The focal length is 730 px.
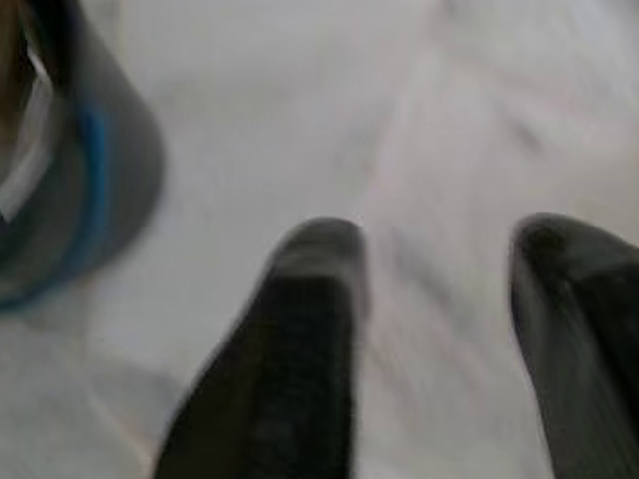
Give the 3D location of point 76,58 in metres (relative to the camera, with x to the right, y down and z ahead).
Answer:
(-0.151, -0.113, 0.451)

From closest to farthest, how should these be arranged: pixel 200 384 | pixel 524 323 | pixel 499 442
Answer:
pixel 200 384 → pixel 524 323 → pixel 499 442

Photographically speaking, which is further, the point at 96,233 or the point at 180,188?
the point at 180,188

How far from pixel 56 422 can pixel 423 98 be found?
466mm

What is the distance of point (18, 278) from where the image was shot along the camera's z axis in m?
0.51

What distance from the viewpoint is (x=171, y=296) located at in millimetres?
707

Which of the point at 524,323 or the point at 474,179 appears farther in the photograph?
the point at 474,179

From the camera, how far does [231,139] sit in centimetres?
71.4

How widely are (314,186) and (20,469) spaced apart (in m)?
0.38

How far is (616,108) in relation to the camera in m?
0.69

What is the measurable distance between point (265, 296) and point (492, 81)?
26.45 inches

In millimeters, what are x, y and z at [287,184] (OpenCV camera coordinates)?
(-32, -54, 706)

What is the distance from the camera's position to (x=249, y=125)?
714mm

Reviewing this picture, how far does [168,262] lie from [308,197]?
14.8 centimetres

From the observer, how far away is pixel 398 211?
69.7 centimetres

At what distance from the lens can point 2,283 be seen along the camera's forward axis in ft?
1.68

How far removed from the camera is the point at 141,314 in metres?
0.71

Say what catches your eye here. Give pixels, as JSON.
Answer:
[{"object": "bin", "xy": [110, 153]}]
